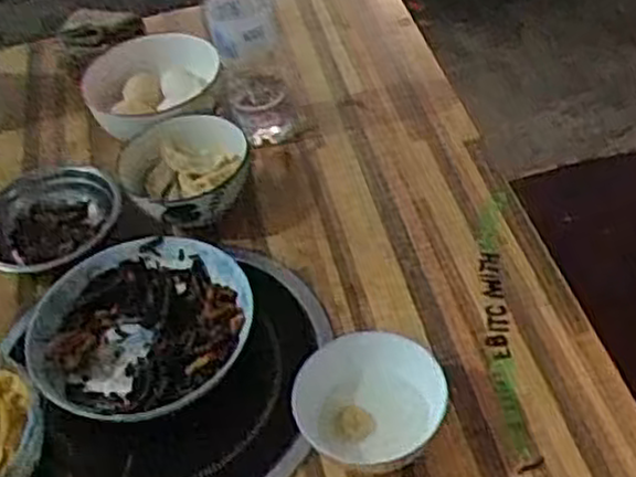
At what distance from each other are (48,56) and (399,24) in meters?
0.461

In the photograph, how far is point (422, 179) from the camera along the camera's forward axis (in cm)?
87.9

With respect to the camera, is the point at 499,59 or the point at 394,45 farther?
the point at 499,59

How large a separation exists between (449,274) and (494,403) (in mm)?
145

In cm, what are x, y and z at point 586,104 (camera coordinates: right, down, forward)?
(67.7, -33.8, 212.9)

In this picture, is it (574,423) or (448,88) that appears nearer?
(574,423)

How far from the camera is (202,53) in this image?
1.010m

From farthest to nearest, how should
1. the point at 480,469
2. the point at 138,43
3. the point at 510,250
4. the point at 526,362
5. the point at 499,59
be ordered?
the point at 499,59 → the point at 138,43 → the point at 510,250 → the point at 526,362 → the point at 480,469

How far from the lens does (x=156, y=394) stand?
27.67 inches

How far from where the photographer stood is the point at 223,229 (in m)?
0.858

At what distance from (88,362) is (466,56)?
1986 millimetres

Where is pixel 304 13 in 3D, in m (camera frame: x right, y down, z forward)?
(-0.019, -0.305, 1.151)

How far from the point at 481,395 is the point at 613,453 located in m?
0.107

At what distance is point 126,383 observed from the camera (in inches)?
28.80

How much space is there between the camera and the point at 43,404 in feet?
2.287

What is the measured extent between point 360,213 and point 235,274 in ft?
0.481

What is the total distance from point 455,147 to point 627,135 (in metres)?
1.399

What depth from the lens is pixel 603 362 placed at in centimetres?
69.1

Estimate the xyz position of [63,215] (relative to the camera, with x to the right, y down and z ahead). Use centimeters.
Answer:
(-27.0, -2.4, 90.2)

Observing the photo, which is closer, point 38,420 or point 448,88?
point 38,420

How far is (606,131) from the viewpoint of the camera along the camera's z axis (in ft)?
7.025

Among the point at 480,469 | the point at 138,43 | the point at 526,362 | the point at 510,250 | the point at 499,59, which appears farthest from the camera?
the point at 499,59

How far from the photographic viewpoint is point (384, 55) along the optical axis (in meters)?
1.062
